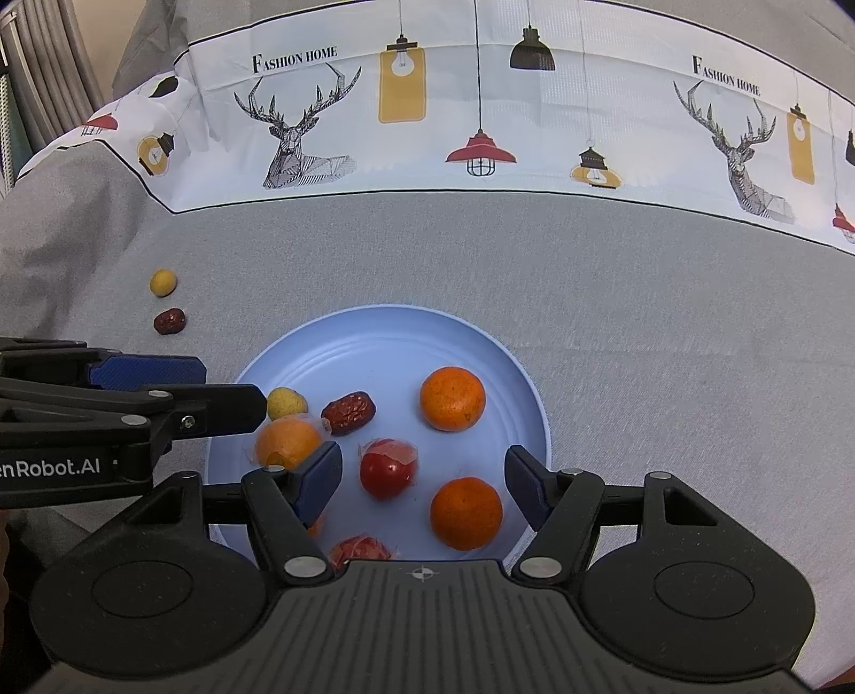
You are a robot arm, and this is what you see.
**Question:** Determine which object is narrower in real life: the wrinkled dark red date at pixel 348,413 or the orange at pixel 452,399.
**Answer:** wrinkled dark red date

**Question:** which direction does the small yellow fruit at pixel 164,280 have to move sideways to be centered in the pic?
**Answer:** right

**Question:** Consider the red fruit at pixel 390,461. Is the small yellow fruit at pixel 164,280 to its right or its left in the image?
**Answer:** left

**Question:** Given a 1 cm finger opening, is the red fruit at pixel 390,461 narrow enough? Answer yes or no.
**Answer:** No

**Question:** Relative to the photo, should the red fruit at pixel 390,461 be pushed down or up so it arrives at the small yellow fruit at pixel 164,280?
**Answer:** up

**Question:** Seen from the camera, does the orange at pixel 452,399 appear closer or farther than the small yellow fruit at pixel 164,280?
**Answer:** closer

**Question:** Could you check if the orange at pixel 452,399 is to the left or right of the small yellow fruit at pixel 164,280 in this image?
**Answer:** right

**Question:** For the small yellow fruit at pixel 164,280 to end up at the wrinkled dark red date at pixel 348,413, does it shift right or left?
**Answer:** right

